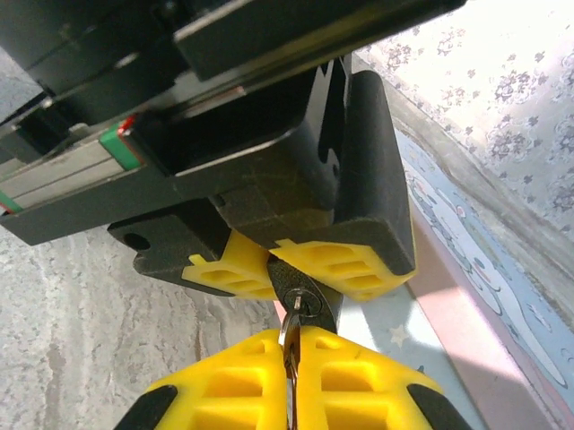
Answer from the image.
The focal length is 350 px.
Prompt: What planar move lines the claw up with the thin metal key near [290, 332], no forward motion? Give it in millimeters. No need to be exact. Answer in JSON. Positive means right and up.
Response: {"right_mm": -1, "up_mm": 9}

Prompt: How far ahead of the fingertips, along the gripper's axis, is the small black padlock near [307, 291]? Give it in millimeters. No need to be exact. Answer in JSON.
Response: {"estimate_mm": 6}

Prompt: To line the hand up with the small black padlock near [307, 291], how far left or right, and how far up or down? Give it in millimeters. No need to be exact. Answer in JSON. Use signs: + is right and up.
Response: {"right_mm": 4, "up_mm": 14}

Prompt: Could you estimate how far the thin metal key near [290, 332] is from the camera? Give it in millimeters. No need to be exact. Answer in JSON.
Response: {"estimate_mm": 86}

